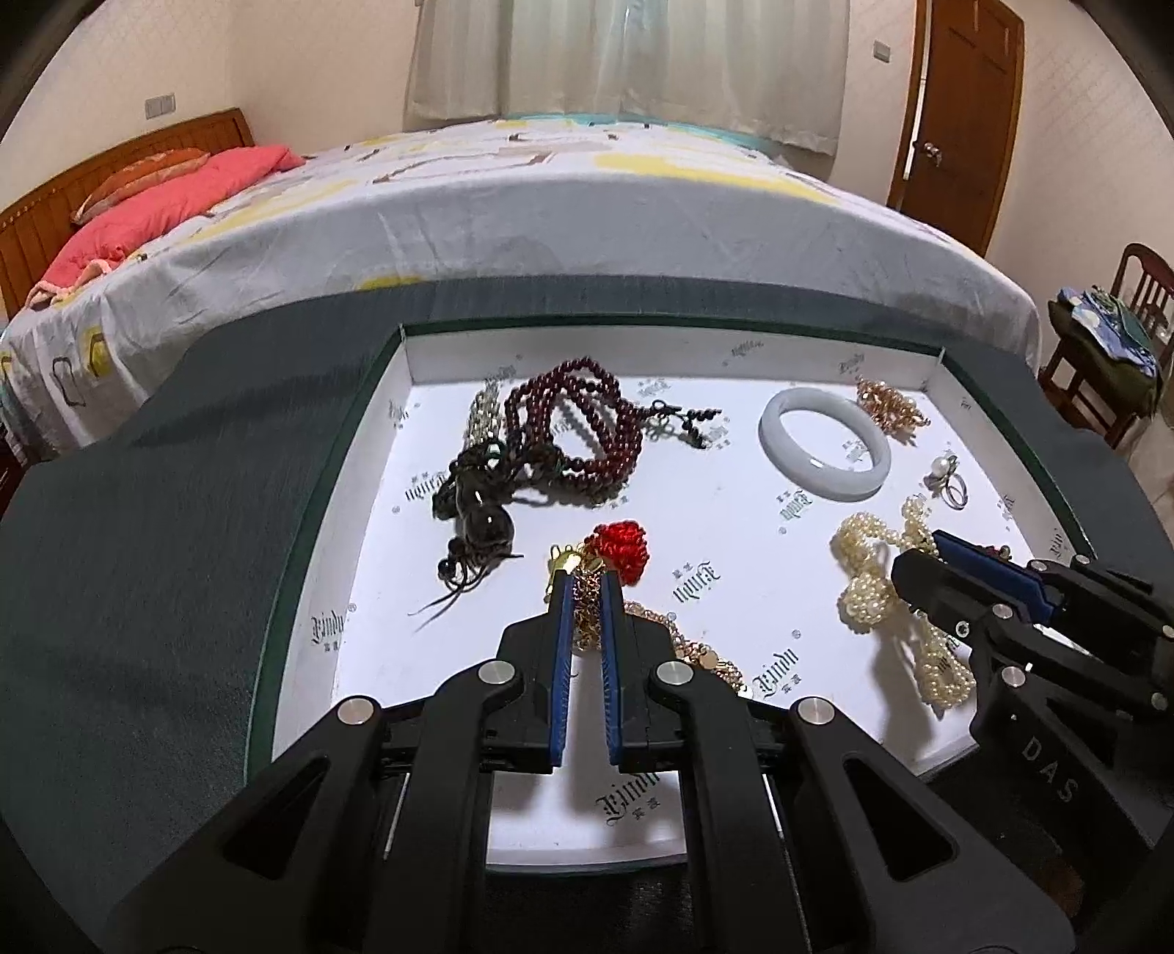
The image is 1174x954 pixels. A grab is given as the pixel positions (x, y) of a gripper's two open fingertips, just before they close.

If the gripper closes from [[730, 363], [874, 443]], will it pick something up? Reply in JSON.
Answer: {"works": false, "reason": "finger_hits_object"}

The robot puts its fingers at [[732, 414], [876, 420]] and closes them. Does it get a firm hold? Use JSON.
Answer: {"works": false, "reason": "blocked"}

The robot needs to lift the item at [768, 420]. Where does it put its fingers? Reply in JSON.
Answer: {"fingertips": [[748, 400], [905, 485]]}

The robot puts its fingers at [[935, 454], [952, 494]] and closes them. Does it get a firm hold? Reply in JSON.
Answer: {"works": true}

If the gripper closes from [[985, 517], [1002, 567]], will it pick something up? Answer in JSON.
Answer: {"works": false, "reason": "misses"}

